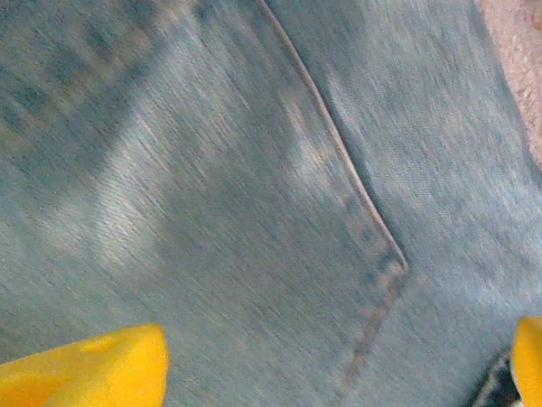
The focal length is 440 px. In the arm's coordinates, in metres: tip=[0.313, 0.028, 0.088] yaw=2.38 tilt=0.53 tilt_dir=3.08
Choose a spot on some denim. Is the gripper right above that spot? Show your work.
Denim: pixel (246, 139)
Going straight down, the gripper lands at: (253, 254)
Offset right in the image: about -0.001 m
Offset up in the image: about 0.042 m
Image right, in the arm's axes = (cos(yaw), sin(yaw)) = (cos(2.38), sin(2.38)) = (-0.724, 0.690)
Image up, in the arm's axes = (-sin(yaw), cos(yaw)) = (-0.690, -0.724)
Move = offset right * image right + offset up * image up = -0.001 * (-0.724, 0.690) + 0.042 * (-0.690, -0.724) = (-0.028, -0.031) m
Goal = tip + move = (0.313, 0.028) + (-0.028, -0.031) = (0.285, -0.003) m
Distance to move = sqrt((-0.028)^2 + (-0.031)^2) = 0.042 m
Lined up (within 0.02 m)? 0.042 >= 0.02, so no
